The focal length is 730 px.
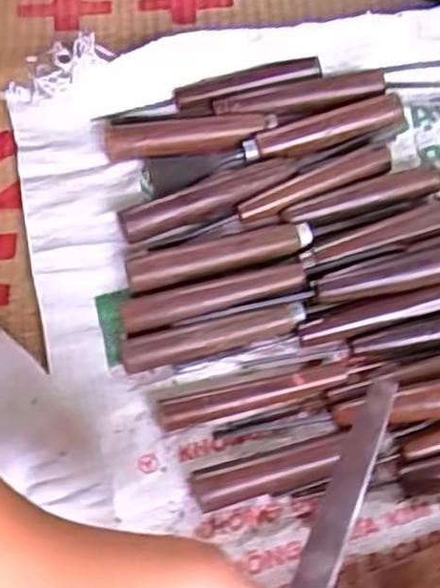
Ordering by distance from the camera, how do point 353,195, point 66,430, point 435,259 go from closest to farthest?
point 66,430
point 435,259
point 353,195

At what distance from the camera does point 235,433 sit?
0.402 meters

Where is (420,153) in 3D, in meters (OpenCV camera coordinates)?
(0.137, -0.096, 0.502)

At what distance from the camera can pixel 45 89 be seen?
20.92 inches

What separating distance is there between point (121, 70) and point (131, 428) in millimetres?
262

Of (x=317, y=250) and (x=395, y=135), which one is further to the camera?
(x=395, y=135)

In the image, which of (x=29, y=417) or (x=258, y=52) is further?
(x=258, y=52)

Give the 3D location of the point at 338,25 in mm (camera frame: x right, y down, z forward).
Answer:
(81, -182, 511)

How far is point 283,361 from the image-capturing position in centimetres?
42.5

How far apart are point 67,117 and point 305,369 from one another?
0.258m

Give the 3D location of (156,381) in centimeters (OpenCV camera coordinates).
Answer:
(-3.7, 5.1, 42.2)

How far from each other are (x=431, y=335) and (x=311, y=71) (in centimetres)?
22.2

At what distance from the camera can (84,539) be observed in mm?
246

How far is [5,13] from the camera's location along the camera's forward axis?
0.591 metres

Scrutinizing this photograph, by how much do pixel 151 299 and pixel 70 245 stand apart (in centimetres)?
7.5

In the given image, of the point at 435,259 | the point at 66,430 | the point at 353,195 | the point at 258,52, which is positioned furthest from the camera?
the point at 258,52

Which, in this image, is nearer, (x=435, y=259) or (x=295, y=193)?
(x=435, y=259)

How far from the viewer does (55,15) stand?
591mm

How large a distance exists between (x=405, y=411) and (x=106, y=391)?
0.169m

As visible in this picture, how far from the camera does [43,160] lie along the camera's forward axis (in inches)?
20.09

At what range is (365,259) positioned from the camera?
1.444 ft

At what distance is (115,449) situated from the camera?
0.404 m
